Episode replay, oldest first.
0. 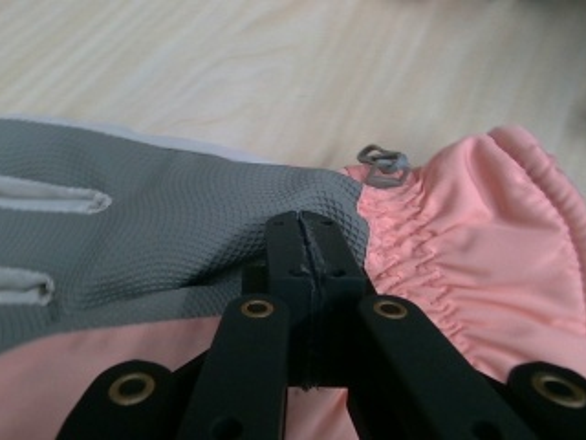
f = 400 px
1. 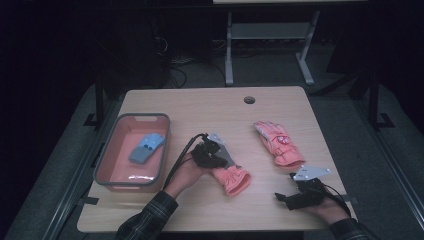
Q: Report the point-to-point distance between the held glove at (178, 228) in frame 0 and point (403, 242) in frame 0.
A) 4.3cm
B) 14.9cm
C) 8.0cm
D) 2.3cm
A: C) 8.0cm
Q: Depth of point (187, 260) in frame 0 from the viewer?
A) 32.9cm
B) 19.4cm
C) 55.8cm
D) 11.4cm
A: D) 11.4cm
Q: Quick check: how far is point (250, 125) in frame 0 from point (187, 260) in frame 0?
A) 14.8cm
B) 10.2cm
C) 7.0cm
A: C) 7.0cm
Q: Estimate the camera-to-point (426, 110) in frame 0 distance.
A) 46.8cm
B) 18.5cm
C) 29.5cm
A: B) 18.5cm
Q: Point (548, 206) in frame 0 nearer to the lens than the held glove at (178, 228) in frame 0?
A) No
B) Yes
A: A) No
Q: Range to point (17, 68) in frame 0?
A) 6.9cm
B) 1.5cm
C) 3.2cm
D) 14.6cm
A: D) 14.6cm
